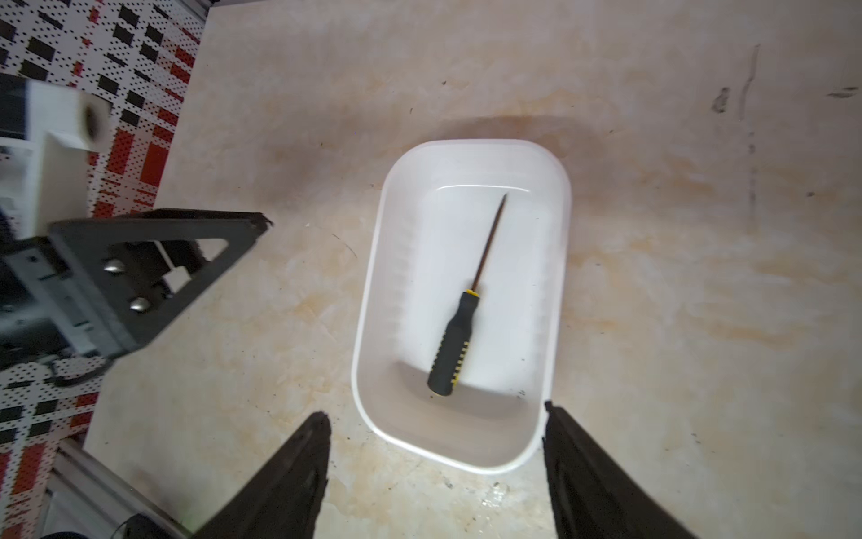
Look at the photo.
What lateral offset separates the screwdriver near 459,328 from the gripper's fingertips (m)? 0.022 m to the right
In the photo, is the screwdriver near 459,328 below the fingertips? no
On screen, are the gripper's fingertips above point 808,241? no
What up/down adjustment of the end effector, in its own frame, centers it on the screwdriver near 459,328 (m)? 0.085 m down
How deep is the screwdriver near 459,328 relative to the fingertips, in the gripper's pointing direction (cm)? 16.7 cm
